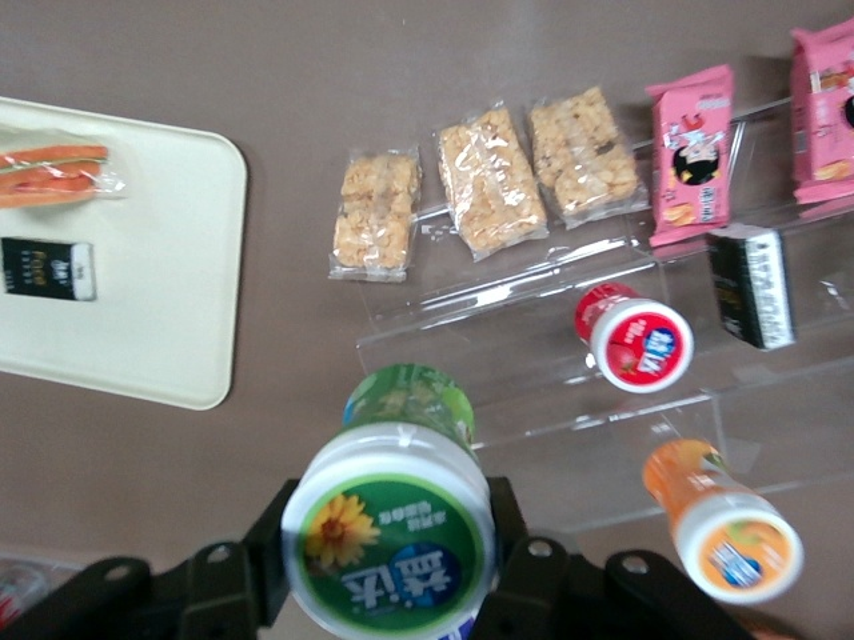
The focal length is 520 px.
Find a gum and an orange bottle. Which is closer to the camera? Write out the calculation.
Gum: pixel (392, 534), depth: about 12.4 cm
Orange bottle: pixel (722, 523), depth: about 25.6 cm
Comparison: 12.4 < 25.6
Closer to the camera: gum
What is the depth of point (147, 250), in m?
0.494
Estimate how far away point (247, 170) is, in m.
0.470
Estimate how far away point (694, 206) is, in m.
0.380
